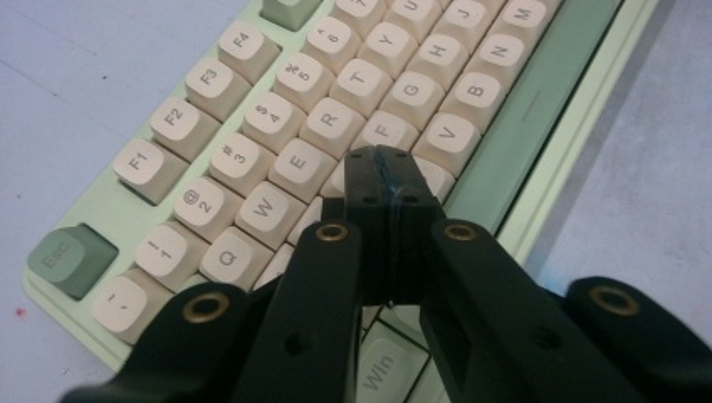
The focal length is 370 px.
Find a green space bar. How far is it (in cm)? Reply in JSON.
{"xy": [538, 108], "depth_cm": 11.8}
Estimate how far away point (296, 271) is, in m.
0.066
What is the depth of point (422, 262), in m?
0.086
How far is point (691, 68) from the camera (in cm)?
14.5
